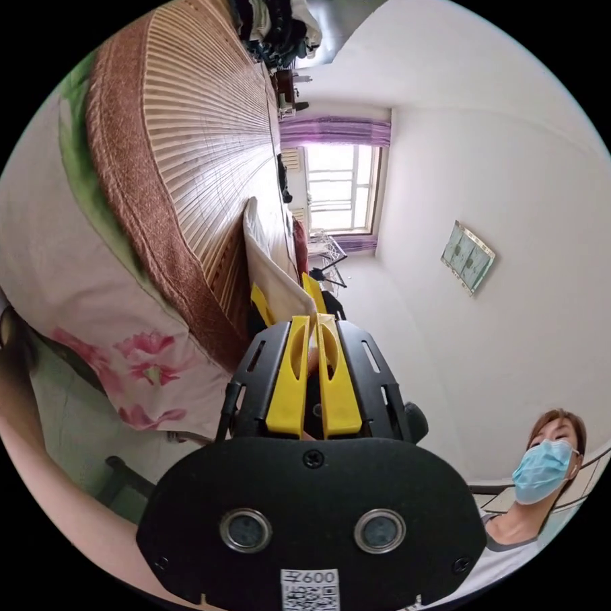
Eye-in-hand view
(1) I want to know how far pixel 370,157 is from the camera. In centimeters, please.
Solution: approximately 388.5 cm
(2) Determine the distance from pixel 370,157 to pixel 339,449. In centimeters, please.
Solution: approximately 570.9 cm
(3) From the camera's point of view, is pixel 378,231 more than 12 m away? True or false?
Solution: false
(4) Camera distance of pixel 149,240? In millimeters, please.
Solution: approximately 143 mm
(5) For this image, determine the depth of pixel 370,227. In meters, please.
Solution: approximately 5.162 m
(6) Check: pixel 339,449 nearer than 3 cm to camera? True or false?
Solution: false
